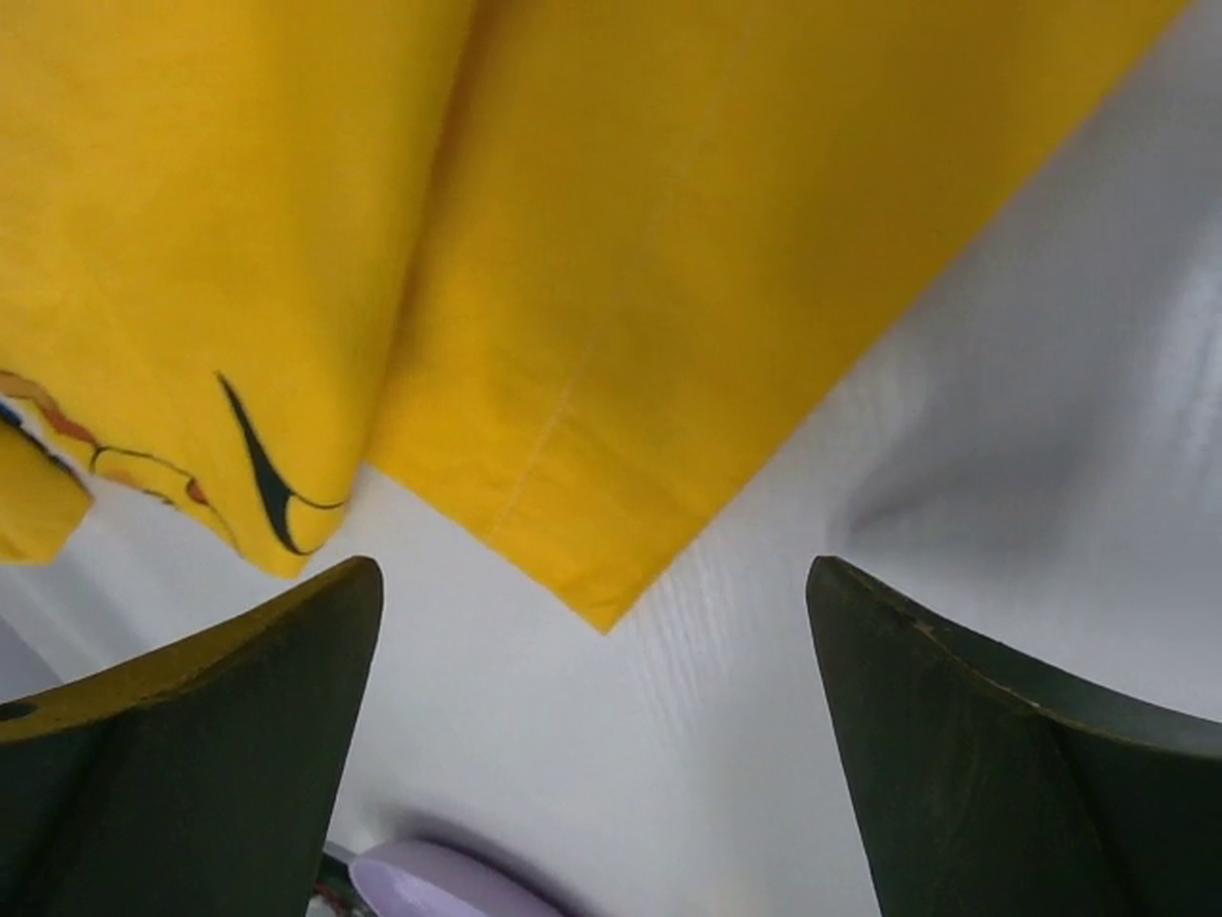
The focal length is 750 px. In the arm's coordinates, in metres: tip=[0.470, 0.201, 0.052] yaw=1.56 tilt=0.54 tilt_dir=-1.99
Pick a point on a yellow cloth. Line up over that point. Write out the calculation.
Yellow cloth: pixel (690, 201)
Where the gripper would land: (650, 492)
Gap right in the picture ≈ 0.005 m
Gap up in the picture ≈ 0.066 m
Picture right, in the arm's axes = (cos(yaw), sin(yaw)) = (cos(1.56), sin(1.56)) = (0.011, 1.000)
Picture up, in the arm's axes = (-sin(yaw), cos(yaw)) = (-1.000, 0.011)
Move = gap right × picture right + gap up × picture up = 0.005 × (0.011, 1.000) + 0.066 × (-1.000, 0.011) = (-0.066, 0.006) m
Goal = tip + move = (0.470, 0.201) + (-0.066, 0.006) = (0.404, 0.207) m
Length of the move = √((-0.066)² + 0.006²) = 0.066 m
Lined up before moving (within 0.02 m)? 0.066 ≥ 0.02, so no
